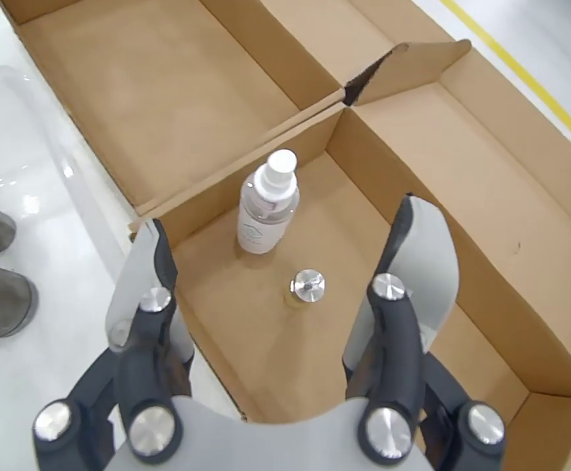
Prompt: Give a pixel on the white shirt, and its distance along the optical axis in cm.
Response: There isn't a white shirt in this view.

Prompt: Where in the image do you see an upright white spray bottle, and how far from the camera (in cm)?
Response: (267, 204), 18.9 cm

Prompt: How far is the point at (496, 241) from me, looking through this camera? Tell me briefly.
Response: Maybe 26.5 cm.

